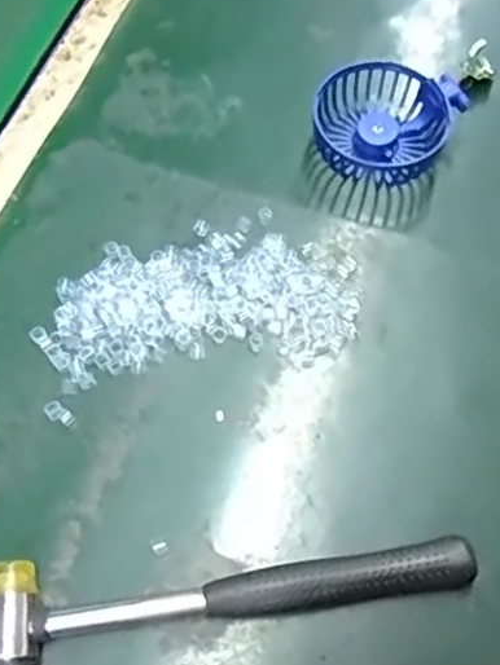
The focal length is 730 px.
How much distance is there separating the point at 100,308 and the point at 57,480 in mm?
102

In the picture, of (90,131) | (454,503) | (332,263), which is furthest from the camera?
(90,131)

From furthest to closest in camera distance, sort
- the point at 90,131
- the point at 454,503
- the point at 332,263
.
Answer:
1. the point at 90,131
2. the point at 332,263
3. the point at 454,503

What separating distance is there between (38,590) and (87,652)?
39mm

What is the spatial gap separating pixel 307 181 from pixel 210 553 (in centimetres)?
24.6

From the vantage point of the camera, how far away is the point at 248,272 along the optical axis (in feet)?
1.46

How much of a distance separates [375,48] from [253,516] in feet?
1.19

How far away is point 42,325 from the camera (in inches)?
16.99

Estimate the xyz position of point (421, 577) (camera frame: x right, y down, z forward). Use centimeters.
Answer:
(8.6, 12.2, 35.8)

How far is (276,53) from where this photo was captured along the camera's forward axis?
545mm

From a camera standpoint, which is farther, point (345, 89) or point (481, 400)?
point (345, 89)

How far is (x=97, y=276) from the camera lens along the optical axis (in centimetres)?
44.4

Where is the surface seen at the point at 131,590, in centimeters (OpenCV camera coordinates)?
(-5.9, 13.1, 36.9)

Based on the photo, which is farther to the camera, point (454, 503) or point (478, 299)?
point (478, 299)

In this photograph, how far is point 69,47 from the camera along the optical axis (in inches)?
21.40

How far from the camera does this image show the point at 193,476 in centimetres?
39.8

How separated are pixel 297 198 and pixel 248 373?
0.421 feet

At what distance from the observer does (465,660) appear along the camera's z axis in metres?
0.36

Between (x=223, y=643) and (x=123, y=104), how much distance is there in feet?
1.18

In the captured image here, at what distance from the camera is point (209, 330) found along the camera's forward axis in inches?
16.94

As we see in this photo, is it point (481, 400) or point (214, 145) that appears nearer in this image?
point (481, 400)

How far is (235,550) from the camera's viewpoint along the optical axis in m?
0.38

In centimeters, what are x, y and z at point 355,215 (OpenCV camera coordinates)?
(6.9, -7.6, 47.1)
